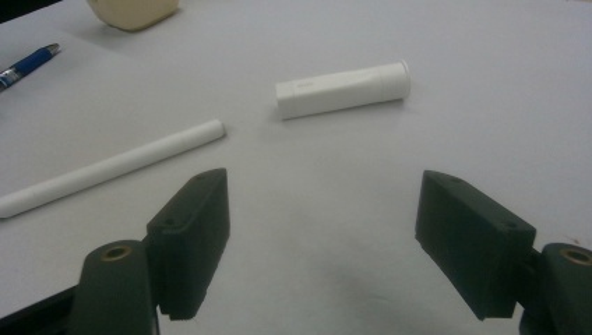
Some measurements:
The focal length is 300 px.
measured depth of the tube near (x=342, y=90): 20 centimeters.
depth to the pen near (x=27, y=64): 30 centimeters.
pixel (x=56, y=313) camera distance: 6 centimeters.
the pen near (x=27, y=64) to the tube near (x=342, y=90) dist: 32 centimeters.
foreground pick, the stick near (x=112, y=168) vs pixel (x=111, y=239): Pixel (x=111, y=239).
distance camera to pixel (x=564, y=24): 26 centimeters.
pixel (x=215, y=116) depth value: 23 centimeters.
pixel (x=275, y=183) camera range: 18 centimeters.
